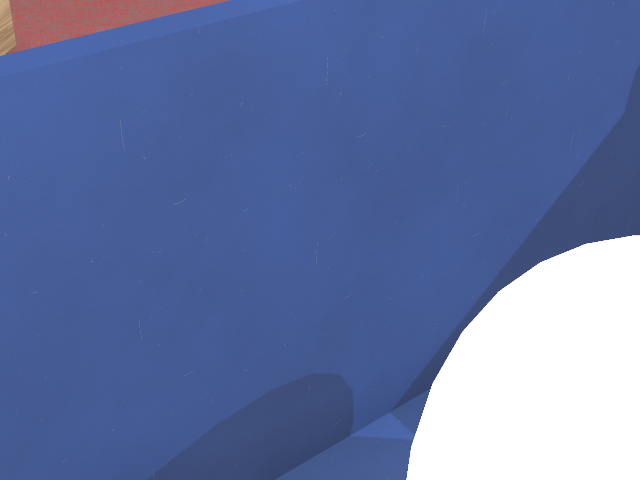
1. Let me know the depth of the point at x=300, y=326. Answer in cm.
Approximately 35.4 cm.
2. Let me know the depth of the point at x=335, y=457. Answer in cm.
Approximately 41.0 cm.
3. Let me know the depth of the point at x=263, y=458. Answer in cm.
Approximately 38.4 cm.
4. Let me know the depth of the point at x=25, y=209. Answer in cm.
Approximately 24.8 cm.
5. Let me know the depth of the point at x=477, y=472. Answer in cm.
Approximately 29.3 cm.
6. Let me know the depth of the point at x=593, y=312. Answer in cm.
Approximately 33.8 cm.
7. how far away is the point at x=300, y=326 from the point at x=633, y=128
Answer in cm.
20.5 cm
